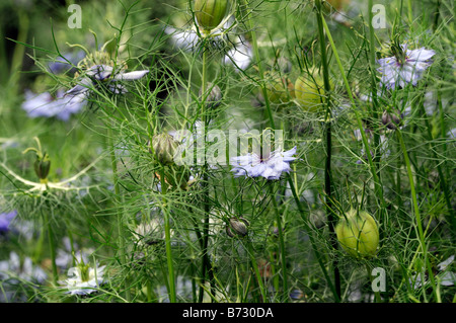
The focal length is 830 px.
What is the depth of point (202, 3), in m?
0.41
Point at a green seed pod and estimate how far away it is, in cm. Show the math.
Position in the image: (358, 234)
Endpoints: (349, 211), (368, 257)
Size in pixels = sqrt((368 - 349)^2 + (257 - 211)^2) = 50 px
Physical size ≈ 2.4 cm
Distance = focal length * physical size / size in pixels = 830 * 2.4 / 50 = 39.8 cm
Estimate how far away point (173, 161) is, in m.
0.40
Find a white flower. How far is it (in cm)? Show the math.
Position in the image: (104, 77)
Endpoints: (65, 93), (148, 72)
Size in pixels = sqrt((148 - 65)^2 + (93 - 72)^2) = 86 px
Physical size ≈ 4.4 cm
Distance = focal length * physical size / size in pixels = 830 * 4.4 / 86 = 42.5 cm
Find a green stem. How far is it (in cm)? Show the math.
Position in the image: (205, 177)
Endpoints: (201, 301), (205, 39)
Size in pixels = sqrt((205 - 201)^2 + (301 - 39)^2) = 262 px
Physical size ≈ 13.9 cm
Distance = focal length * physical size / size in pixels = 830 * 13.9 / 262 = 44.0 cm
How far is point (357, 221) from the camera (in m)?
0.40
